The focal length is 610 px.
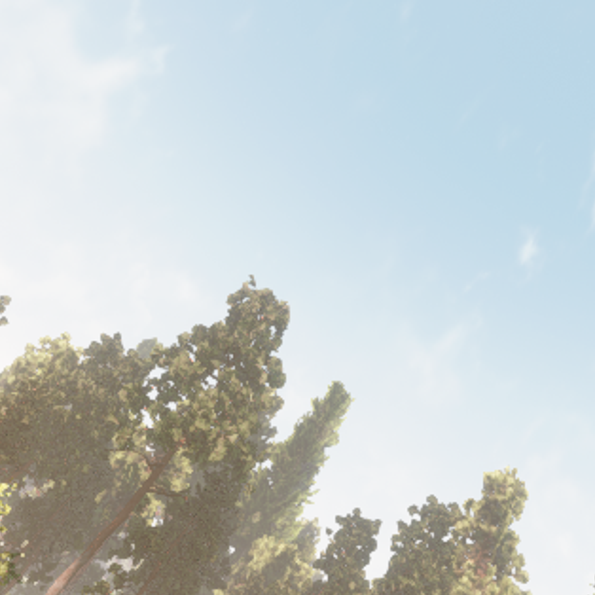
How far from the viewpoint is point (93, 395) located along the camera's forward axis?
77.6m

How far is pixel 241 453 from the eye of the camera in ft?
244

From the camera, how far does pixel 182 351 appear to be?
78.7 metres

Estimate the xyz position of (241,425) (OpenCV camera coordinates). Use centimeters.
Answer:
(-639, 1605, 7417)

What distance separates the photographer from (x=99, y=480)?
261 ft

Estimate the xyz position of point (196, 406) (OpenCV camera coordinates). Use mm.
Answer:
(-11489, 13408, 73073)

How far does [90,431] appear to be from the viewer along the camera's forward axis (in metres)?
77.0

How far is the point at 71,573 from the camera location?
2654 inches

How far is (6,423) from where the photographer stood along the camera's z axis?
6953 cm

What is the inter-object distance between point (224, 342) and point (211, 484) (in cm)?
1808

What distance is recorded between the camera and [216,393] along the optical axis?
74942mm

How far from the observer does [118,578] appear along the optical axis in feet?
216

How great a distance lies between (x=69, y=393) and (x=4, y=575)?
132 ft

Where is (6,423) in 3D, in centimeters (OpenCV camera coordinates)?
(-3070, 1426, 6953)
